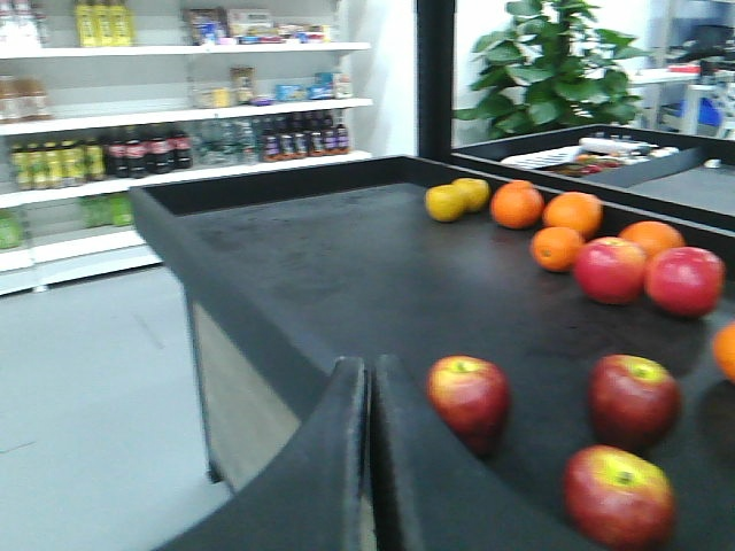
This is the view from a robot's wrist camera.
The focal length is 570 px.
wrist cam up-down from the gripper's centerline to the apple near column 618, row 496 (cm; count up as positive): -20.9
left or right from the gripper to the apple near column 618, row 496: right
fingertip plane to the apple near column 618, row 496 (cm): 19.0
